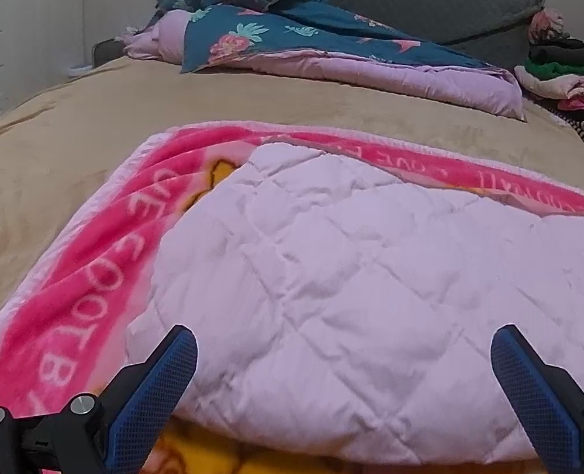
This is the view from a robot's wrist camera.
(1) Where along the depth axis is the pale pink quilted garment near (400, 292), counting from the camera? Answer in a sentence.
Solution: I'd say 22.8 centimetres.
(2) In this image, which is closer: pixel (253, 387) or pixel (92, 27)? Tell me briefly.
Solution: Pixel (253, 387), I think.
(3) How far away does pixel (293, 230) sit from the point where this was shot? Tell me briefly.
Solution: Looks like 27.3 centimetres.
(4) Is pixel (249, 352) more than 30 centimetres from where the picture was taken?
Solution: nope
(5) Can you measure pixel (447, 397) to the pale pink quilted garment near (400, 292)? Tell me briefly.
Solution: Approximately 7.6 centimetres.
